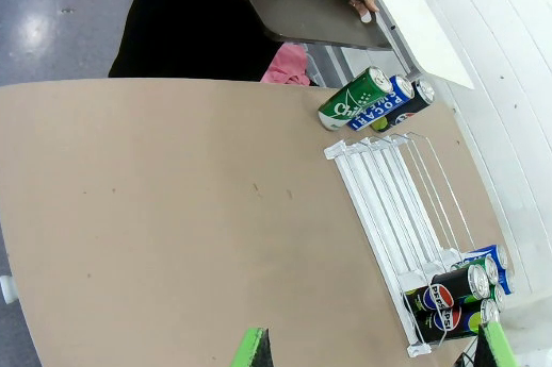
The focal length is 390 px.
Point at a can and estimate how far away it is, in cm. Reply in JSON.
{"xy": [372, 85], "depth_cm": 56.3}
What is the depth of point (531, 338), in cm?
194.2
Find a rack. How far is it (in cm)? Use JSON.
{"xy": [398, 184], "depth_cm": 74.5}
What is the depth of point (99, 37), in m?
1.308
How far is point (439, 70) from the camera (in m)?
1.259
